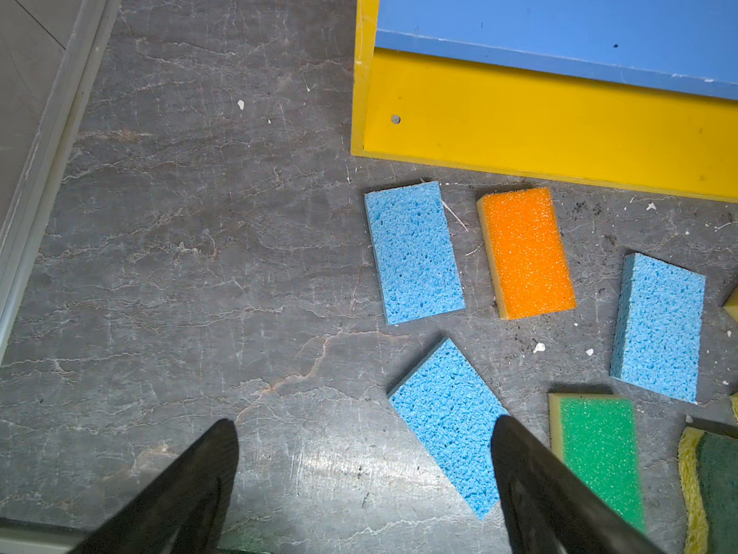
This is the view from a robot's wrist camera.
Left or right: which way does the scourer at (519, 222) travel to reach the light blue sponge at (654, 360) in this shot?
a) left
b) right
Answer:
b
Should the scourer go down or up in the frame in order to reach the light blue sponge?
a) down
b) up
Answer:
a
